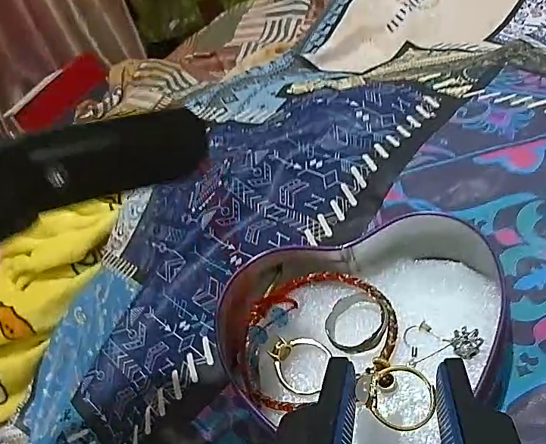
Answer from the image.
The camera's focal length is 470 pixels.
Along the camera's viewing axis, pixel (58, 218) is 19 inches out.
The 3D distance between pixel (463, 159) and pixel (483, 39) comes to 12 inches.
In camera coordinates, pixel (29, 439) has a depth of 14 inches.
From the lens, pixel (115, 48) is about 67 inches away.
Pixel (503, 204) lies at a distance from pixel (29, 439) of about 17 inches.
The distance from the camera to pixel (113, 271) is 14 inches.
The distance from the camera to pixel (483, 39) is 17 inches.
